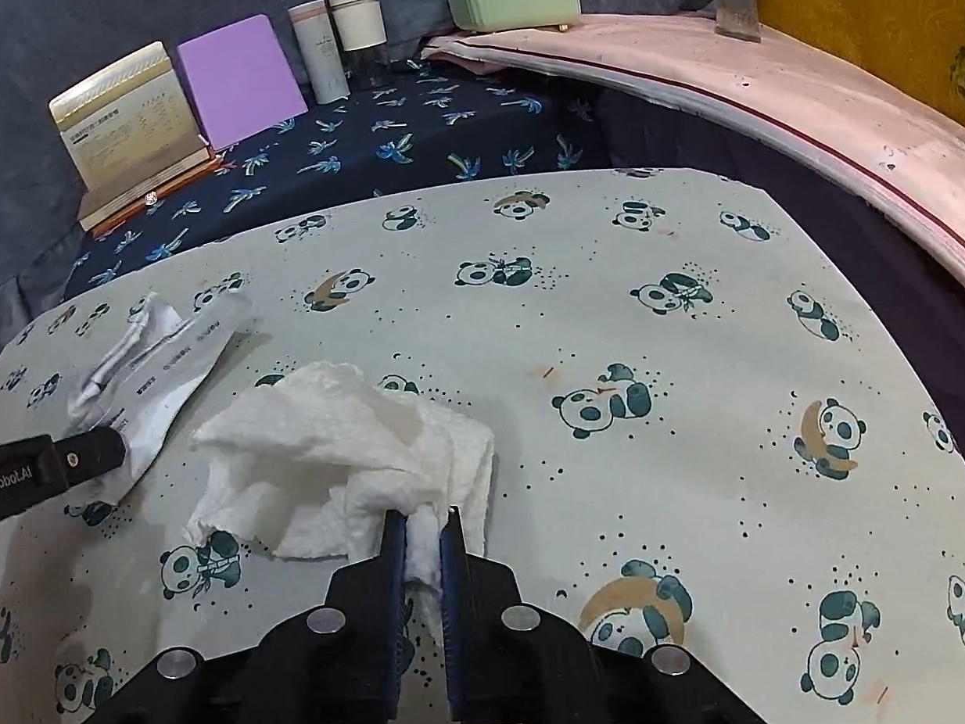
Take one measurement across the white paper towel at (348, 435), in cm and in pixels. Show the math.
True size ≈ 5.7 cm
Edge pixels: (326, 559), (360, 369)
Apparent size = √((360 − 326)² + (559 − 369)²) = 193 px
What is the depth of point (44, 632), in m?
0.139
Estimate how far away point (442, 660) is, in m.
0.118
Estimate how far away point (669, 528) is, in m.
0.126
